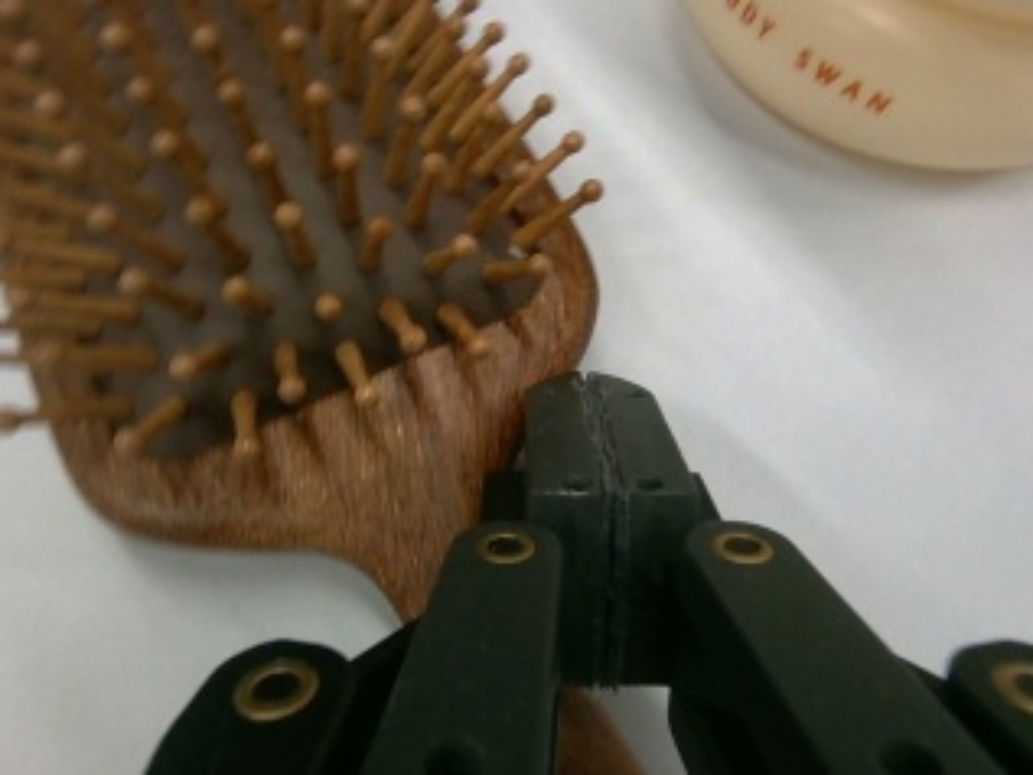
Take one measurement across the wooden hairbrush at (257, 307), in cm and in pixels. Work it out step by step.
Physical size ≈ 7.6 cm
Opposite edges: (4, 307), (594, 307)
Apparent size = 594 - 4 = 590 px
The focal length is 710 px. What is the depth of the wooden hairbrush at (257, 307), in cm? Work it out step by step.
Distance from the camera = focal length · physical size / apparent size = 710 · 7.6 / 590 = 9.1 cm
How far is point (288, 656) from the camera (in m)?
0.057
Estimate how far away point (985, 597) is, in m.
0.110
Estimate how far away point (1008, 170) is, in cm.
14.0
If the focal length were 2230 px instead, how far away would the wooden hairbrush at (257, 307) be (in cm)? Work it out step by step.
Distance from the camera = focal length · physical size / apparent size = 2230 · 7.6 / 590 = 28.7 cm
